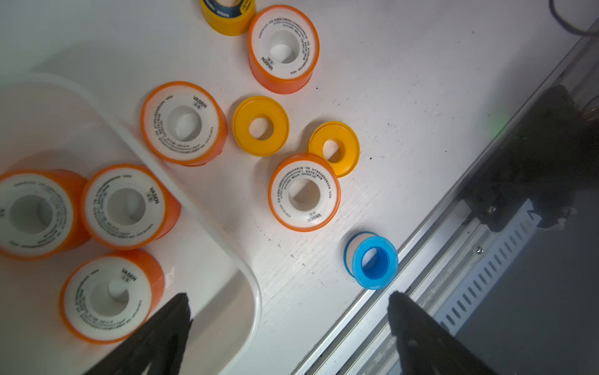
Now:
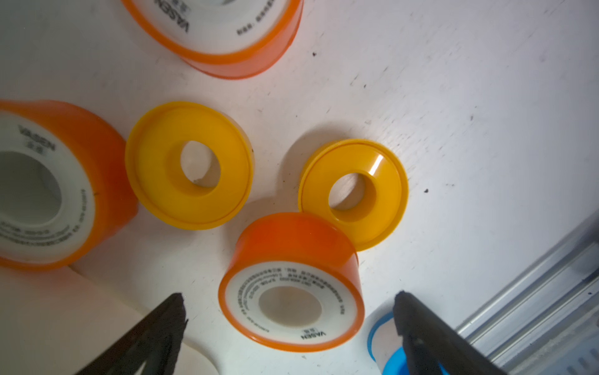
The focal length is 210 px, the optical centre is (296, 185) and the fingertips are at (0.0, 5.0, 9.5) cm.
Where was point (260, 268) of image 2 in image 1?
[293, 166]
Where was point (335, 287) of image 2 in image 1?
[327, 178]
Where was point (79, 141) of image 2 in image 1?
[216, 105]
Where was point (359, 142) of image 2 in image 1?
[336, 124]
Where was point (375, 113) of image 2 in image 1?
[343, 117]
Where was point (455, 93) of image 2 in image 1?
[379, 112]
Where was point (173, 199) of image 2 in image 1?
[248, 141]
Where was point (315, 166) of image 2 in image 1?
[316, 132]
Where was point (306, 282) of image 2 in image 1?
[313, 176]
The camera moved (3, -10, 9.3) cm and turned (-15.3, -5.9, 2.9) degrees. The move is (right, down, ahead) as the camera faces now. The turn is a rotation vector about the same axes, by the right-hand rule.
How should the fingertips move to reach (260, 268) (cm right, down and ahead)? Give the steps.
Match in image 1: (293, 166)
Lens distortion: small
Without the rotation = (293, 166) rotated by (15.3, 5.9, -2.9) degrees = (313, 106)
Disparity in y = 106 − 268 = -162 px
Pixels from centre = 106 − 185 = -79 px
Depth = (focal length × move down − pixels from centre × move ahead) ÷ disparity = (210 × (-10) − (-79) × 9.3) ÷ (-162) = (-2100 − (-734.7)) ÷ (-162) = -1365.3 ÷ (-162) = 8.4 cm
Right of the camera ≈ -1.5 cm
Down from the camera ≈ 3.1 cm
From the fingertips = (right, down, depth) − fingertips = (-1.5, 3.1, 8.4) − (0.0, 5.0, 9.5) = (-1.5, -1.9, -1.1) cm
Between the fingers? no
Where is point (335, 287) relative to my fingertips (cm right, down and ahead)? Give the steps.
Match in image 1: (327, 178)
Lens distortion: small
Without the rotation = (327, 178) rotated by (15.3, 5.9, -2.9) degrees = (350, 117)
Disparity in y = 117 − 287 = -170 px
Pixels from centre = 117 − 185 = -68 px
Depth = (focal length × move down − pixels from centre × move ahead) ÷ disparity = (210 × (-10) − (-68) × 9.3) ÷ (-170) = (-2100 − (-632.4)) ÷ (-170) = -1467.6 ÷ (-170) = 8.6 cm
Right of the camera ≈ 1.6 cm
Down from the camera ≈ 4.0 cm
From the fingertips = (right, down, depth) − fingertips = (1.6, 4.0, 8.6) − (0.0, 5.0, 9.5) = (1.6, -1.0, -0.9) cm
Between the fingers? maybe
